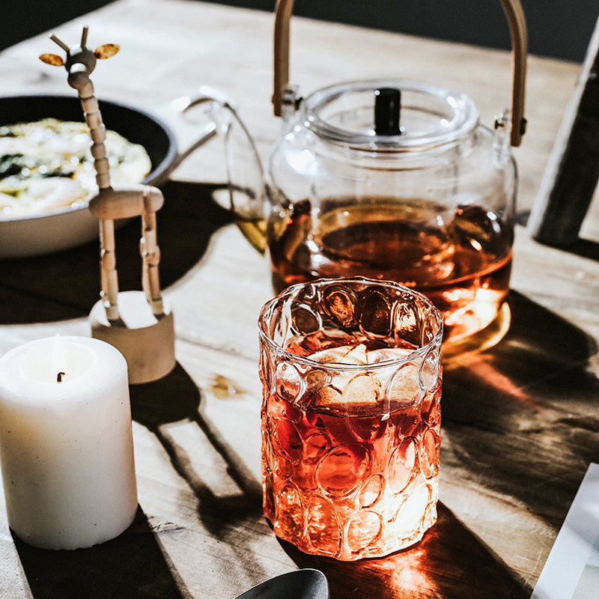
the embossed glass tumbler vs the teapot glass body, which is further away The teapot glass body.
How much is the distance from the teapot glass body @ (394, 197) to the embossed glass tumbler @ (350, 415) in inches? 8.1 in.
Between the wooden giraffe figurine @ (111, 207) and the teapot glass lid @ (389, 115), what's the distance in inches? 6.1 in.
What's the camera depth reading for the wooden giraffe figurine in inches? 22.4 in.
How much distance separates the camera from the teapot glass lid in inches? 24.6 in.
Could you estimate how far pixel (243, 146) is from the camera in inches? 27.9 in.
